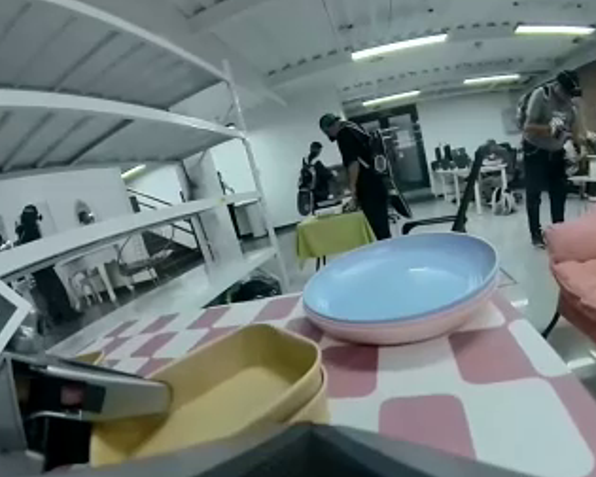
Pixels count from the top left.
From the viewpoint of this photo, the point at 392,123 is 5.20 meters away.
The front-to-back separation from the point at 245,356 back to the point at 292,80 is 4.00 meters.
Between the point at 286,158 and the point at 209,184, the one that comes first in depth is the point at 209,184.
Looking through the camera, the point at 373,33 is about 3.52 meters away.
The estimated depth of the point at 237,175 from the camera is 5.20 meters.
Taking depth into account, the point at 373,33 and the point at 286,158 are 2.53 meters apart.
